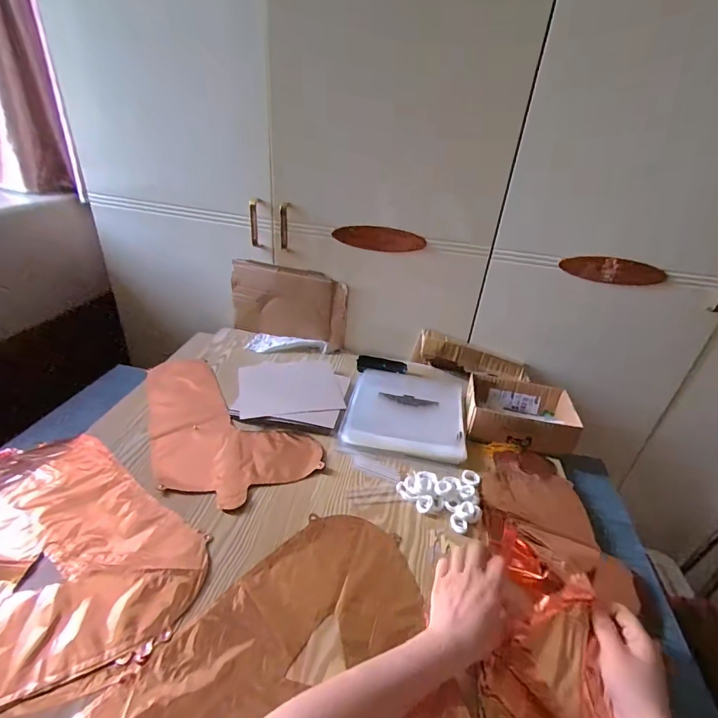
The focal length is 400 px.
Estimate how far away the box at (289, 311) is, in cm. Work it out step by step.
Edge pixels: (231, 295), (346, 315)
Real span ≈ 27.0 cm
Span in pixels = √((346 − 231)² + (315 − 295)²) = 117 px
Distance from the camera = focal length × real span ÷ span in pixels = 400 × 27.0 ÷ 117 = 92.3 cm
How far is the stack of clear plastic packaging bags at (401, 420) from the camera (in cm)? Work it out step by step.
Edge pixels: (339, 428), (467, 452)
Real span ≈ 24.8 cm
Span in pixels = √((467 − 339)² + (452 − 428)²) = 130 px
Distance from the camera = focal length × real span ÷ span in pixels = 400 × 24.8 ÷ 130 = 76.3 cm
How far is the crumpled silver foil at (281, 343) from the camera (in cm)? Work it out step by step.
Edge pixels: (247, 343), (326, 351)
Real span ≈ 18.8 cm
Span in pixels = √((326 − 247)² + (351 − 343)²) = 79 px
Distance from the camera = focal length × real span ÷ span in pixels = 400 × 18.8 ÷ 79 = 95.2 cm
